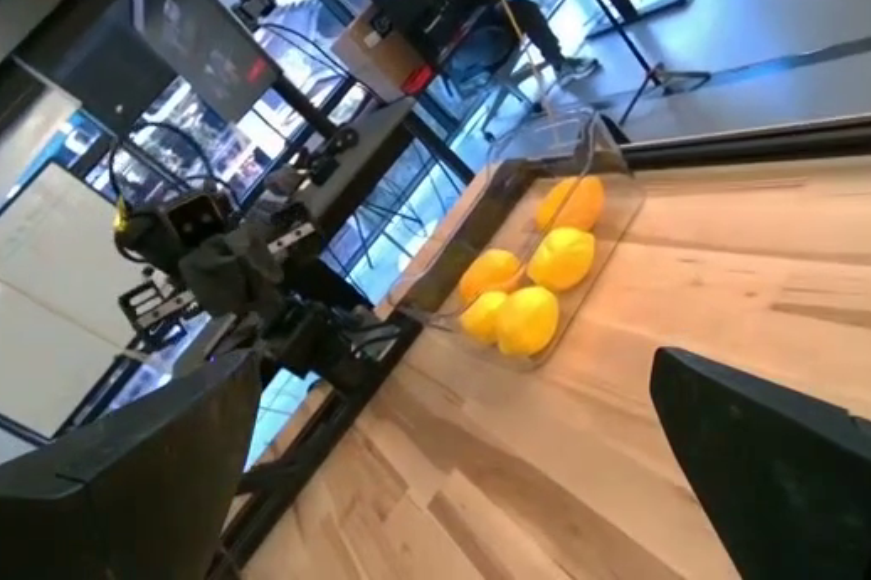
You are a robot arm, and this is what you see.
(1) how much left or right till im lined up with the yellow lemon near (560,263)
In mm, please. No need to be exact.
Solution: 126 mm to the right, approximately.
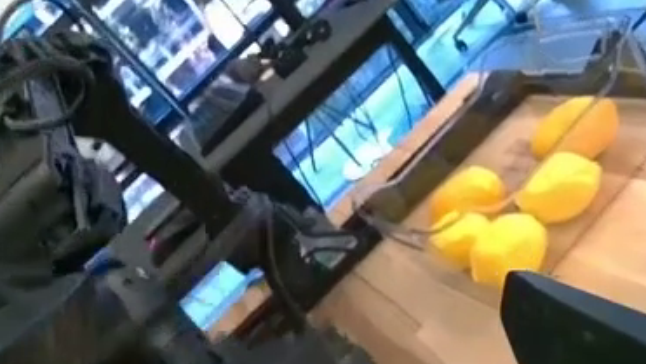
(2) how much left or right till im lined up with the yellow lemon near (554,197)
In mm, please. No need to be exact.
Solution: 238 mm to the right, approximately.
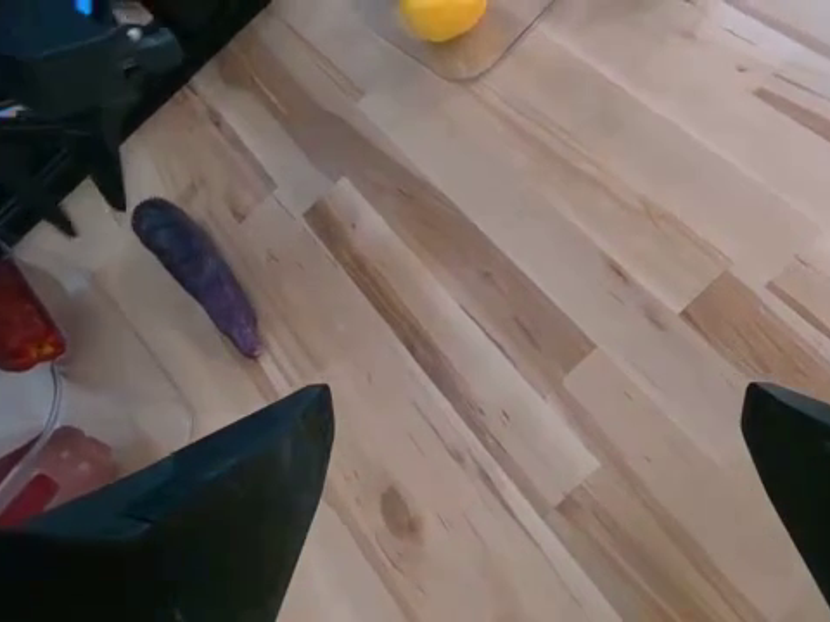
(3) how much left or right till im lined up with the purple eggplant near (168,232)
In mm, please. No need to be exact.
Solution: 255 mm to the left, approximately.
